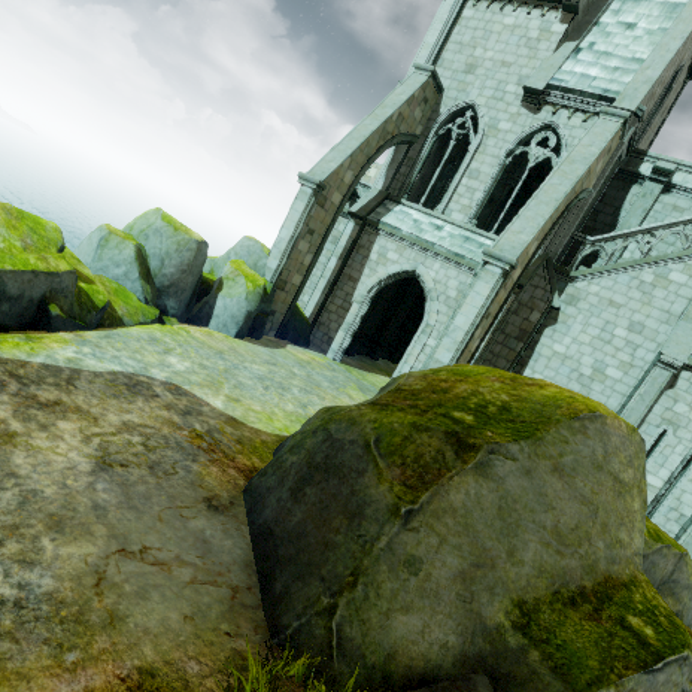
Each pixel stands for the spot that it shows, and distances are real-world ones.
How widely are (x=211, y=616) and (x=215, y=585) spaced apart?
42 cm

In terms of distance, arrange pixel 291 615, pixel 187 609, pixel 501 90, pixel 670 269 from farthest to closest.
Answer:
1. pixel 501 90
2. pixel 670 269
3. pixel 291 615
4. pixel 187 609

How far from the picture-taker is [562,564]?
5.86m

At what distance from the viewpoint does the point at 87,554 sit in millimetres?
4128

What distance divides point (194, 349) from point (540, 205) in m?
10.9

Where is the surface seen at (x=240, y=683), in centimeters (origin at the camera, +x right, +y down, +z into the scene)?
(-86, 275, 368)

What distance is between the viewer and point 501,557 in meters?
5.45

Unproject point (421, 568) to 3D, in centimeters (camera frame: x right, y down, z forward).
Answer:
(76, 231, 493)

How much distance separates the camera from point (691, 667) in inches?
220

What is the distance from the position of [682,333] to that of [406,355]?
8.72 meters

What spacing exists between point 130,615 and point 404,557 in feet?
8.75

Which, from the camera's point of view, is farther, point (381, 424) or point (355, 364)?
point (355, 364)

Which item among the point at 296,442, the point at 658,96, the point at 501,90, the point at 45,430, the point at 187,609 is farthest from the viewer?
the point at 658,96

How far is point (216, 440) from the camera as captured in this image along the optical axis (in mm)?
7697

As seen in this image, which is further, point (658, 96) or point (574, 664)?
point (658, 96)

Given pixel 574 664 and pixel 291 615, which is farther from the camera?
pixel 574 664

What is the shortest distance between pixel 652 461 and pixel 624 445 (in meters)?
11.1

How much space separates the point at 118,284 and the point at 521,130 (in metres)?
15.6

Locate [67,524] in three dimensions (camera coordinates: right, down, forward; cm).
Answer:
(-273, 175, 433)

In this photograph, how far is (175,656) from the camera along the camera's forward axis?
11.9ft

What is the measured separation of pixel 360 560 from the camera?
4.75 meters

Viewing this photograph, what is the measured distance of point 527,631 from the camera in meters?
5.12

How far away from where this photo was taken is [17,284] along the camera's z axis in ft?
26.5
